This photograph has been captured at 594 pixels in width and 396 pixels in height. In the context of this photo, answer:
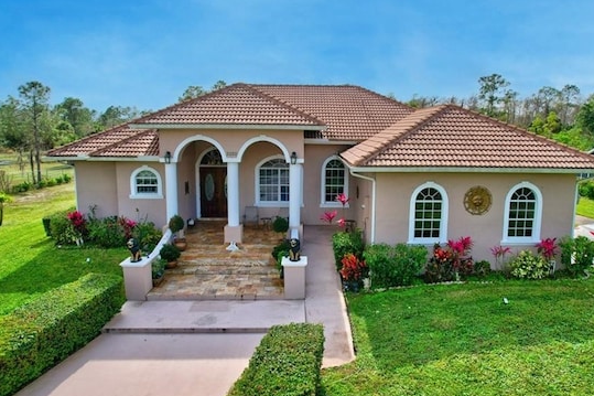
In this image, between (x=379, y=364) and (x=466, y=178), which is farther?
(x=466, y=178)

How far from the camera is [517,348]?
27.1 ft

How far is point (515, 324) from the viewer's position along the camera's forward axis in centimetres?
930

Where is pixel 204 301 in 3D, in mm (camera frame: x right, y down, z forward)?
(-2601, 2925, 11689)

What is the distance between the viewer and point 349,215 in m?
18.2

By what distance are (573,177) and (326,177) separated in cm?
932

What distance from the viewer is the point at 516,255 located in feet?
42.6

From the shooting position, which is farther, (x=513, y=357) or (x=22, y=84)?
(x=22, y=84)

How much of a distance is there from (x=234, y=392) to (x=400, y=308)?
5.68 metres

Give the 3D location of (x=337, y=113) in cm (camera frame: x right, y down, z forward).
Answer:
(204, -421, 2022)

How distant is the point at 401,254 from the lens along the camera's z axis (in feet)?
39.9

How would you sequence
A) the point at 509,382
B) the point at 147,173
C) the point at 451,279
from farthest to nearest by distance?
the point at 147,173 > the point at 451,279 > the point at 509,382

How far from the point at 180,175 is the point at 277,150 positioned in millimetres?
4109

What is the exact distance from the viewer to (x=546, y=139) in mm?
13495

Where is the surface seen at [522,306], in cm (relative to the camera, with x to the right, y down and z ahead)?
(582, 278, 1028)

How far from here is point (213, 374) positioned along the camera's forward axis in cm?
818

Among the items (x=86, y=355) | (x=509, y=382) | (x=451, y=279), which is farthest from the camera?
(x=451, y=279)

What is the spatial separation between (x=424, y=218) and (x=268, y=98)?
24.0 feet

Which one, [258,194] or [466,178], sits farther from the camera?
[258,194]

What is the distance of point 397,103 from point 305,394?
60.4 feet

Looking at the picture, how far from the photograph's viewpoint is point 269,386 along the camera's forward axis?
5946 millimetres

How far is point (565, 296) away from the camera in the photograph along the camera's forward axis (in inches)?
434

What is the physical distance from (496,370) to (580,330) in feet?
9.94
